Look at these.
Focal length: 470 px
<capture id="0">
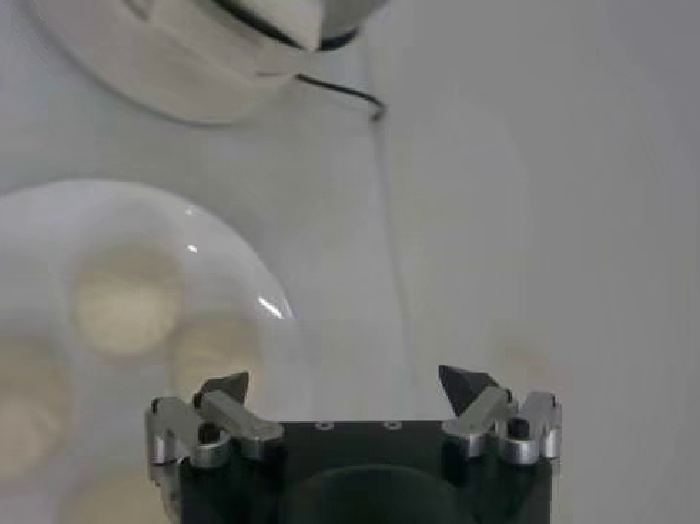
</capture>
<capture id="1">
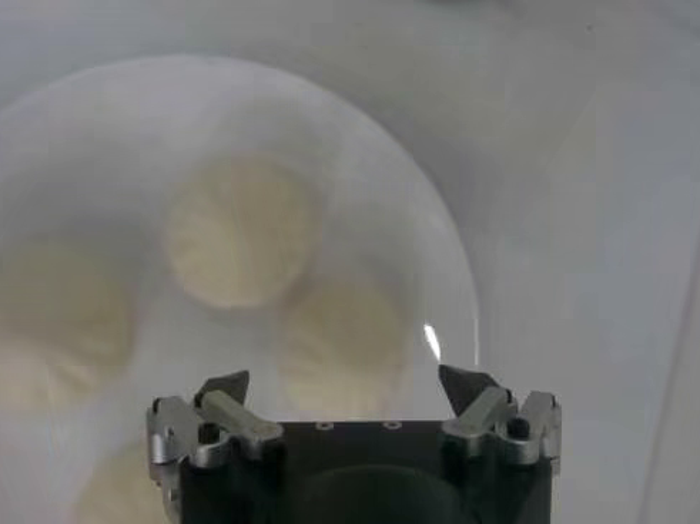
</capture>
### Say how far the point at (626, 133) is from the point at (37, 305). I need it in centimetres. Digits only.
39.9

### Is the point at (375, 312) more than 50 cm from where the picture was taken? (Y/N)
N.

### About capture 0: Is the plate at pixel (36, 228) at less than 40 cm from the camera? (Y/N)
Y.

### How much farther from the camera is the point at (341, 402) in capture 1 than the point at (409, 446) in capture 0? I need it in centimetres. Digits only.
13.2

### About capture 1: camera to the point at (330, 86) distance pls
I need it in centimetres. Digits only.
28.4

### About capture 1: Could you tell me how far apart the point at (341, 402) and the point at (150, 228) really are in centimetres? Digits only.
14.9

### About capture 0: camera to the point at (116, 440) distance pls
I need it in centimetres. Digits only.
31.7

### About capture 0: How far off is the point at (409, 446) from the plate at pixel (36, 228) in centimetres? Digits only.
28.9

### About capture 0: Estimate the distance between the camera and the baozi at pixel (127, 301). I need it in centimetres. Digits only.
34.8

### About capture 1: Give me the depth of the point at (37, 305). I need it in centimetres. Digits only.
20.5

